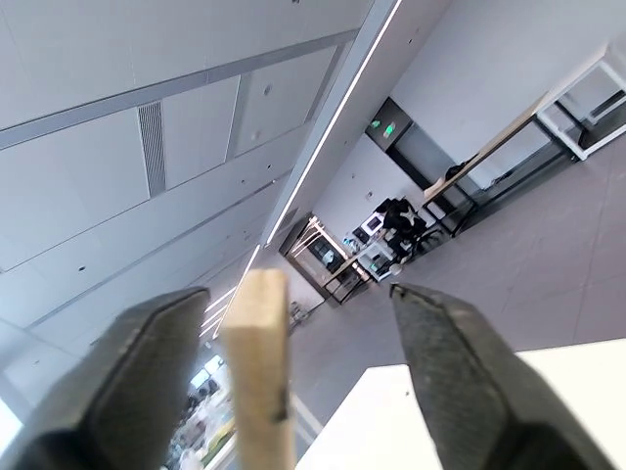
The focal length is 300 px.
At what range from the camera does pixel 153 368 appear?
0.213ft

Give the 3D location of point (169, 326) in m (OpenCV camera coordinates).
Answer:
(-0.034, 0.017, 0.071)

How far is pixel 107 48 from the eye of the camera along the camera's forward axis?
139.4cm

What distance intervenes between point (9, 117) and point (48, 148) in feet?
0.81

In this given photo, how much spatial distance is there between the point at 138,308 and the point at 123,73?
6.458ft

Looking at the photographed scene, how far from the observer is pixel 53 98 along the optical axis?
1374 mm

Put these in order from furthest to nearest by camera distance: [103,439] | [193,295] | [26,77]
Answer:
1. [26,77]
2. [193,295]
3. [103,439]

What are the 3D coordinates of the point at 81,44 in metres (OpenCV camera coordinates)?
(-1.024, -0.944, 1.308)

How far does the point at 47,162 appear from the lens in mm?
1585

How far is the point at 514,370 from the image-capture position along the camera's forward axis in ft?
0.19

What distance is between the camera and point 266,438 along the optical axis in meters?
0.09

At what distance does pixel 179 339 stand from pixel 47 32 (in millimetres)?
1798

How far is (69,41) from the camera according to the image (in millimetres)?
1268

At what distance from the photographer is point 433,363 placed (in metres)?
0.07

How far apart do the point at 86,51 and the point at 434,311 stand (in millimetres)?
1904

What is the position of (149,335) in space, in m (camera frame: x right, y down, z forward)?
(-0.035, 0.017, 0.065)

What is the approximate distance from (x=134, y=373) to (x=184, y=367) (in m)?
0.02

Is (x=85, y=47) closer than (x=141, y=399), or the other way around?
(x=141, y=399)

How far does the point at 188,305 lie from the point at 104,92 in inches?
77.51

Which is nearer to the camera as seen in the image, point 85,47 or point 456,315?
point 456,315

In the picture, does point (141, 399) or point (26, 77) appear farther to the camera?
point (26, 77)

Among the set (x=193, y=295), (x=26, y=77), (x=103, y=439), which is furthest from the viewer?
(x=26, y=77)

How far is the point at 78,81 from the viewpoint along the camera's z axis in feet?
4.61
